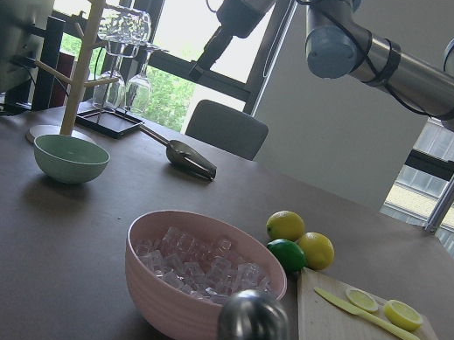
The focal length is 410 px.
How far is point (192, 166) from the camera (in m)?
1.017
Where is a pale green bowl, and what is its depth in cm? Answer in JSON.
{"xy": [61, 160], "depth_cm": 68.3}
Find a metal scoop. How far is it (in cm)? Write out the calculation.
Location: (182, 156)
Opposite edges: (139, 127), (214, 177)
Size in pixels = sqrt((214 - 139)^2 + (177 - 127)^2) = 90 px
Physical size: about 23.7 cm
Depth = focal length * physical size / size in pixels = 410 * 23.7 / 90 = 108.0 cm
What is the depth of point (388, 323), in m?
0.632
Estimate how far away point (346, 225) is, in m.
1.080
